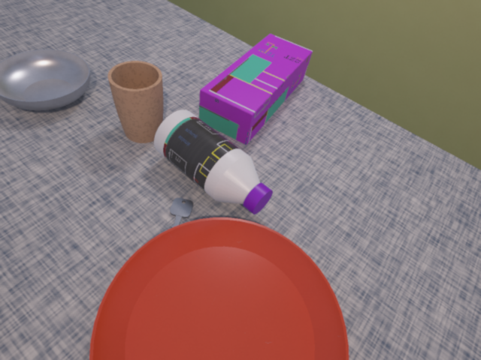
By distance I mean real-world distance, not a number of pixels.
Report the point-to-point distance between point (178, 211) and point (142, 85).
15.9 centimetres
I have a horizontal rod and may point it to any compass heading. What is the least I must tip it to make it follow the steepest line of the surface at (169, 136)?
48°
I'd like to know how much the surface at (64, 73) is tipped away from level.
28°
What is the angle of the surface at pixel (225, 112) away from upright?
0°
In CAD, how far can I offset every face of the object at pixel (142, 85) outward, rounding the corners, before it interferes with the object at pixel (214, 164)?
2.4 centimetres
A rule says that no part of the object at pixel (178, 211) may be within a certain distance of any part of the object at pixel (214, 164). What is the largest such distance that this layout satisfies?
1.7 centimetres
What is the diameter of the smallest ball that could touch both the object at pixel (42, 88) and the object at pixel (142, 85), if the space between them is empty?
5.8 centimetres
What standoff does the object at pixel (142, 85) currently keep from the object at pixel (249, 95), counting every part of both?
4.4 centimetres
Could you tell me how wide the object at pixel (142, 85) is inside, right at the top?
4.8 centimetres
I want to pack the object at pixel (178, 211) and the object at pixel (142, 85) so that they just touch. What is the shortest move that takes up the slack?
9.0 centimetres
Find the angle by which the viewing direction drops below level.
51°
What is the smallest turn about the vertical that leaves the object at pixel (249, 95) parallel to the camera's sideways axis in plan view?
60°
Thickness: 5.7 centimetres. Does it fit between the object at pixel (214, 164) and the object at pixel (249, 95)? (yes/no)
no
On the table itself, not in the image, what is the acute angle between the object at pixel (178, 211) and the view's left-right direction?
79°
